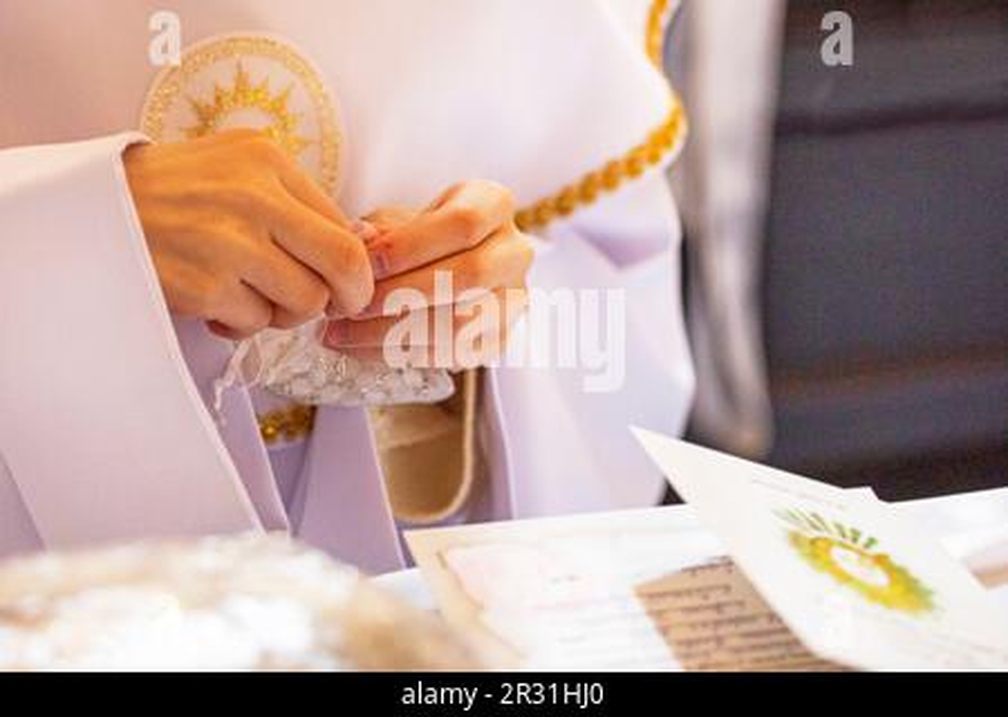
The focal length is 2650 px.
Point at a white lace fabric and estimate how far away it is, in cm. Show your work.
Pixel: (325, 373)
Opposite edges: (231, 359), (453, 390)
Size in pixels = √((453 − 231)² + (390 − 359)²) = 224 px
Physical size ≈ 9.5 cm
Distance = focal length × physical size ÷ size in pixels = 2650 × 9.5 ÷ 224 = 112.4 cm
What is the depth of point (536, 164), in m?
1.25
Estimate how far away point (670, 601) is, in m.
0.85
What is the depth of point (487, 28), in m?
1.22
